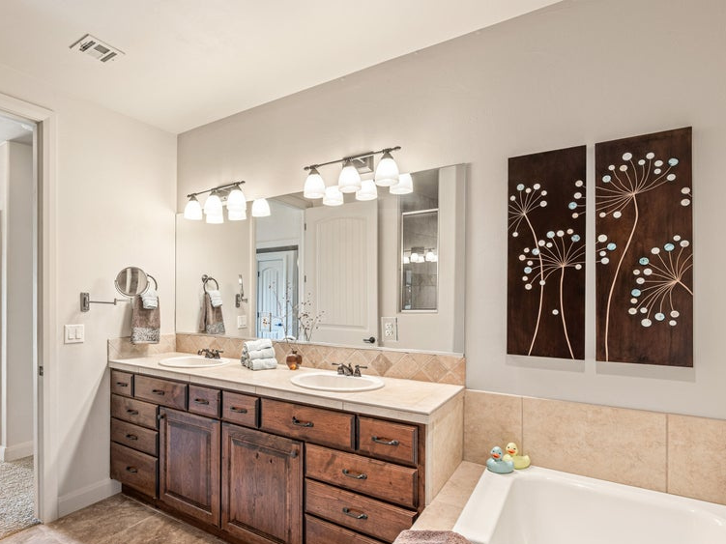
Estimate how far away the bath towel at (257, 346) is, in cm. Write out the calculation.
Edge pixels: (242, 348), (272, 342)
Physical size ≈ 19.6 cm
Apparent size = √((272 − 242)² + (348 − 342)²) = 31 px
Focal length ≈ 390 px
Depth = focal length × physical size ÷ apparent size = 390 × 19.6 ÷ 31 = 246.6 cm
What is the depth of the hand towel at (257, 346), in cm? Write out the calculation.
Edge pixels: (242, 348), (272, 342)
Physical size ≈ 19.6 cm
Apparent size = √((272 − 242)² + (348 − 342)²) = 31 px
Depth = focal length × physical size ÷ apparent size = 390 × 19.6 ÷ 31 = 246.6 cm
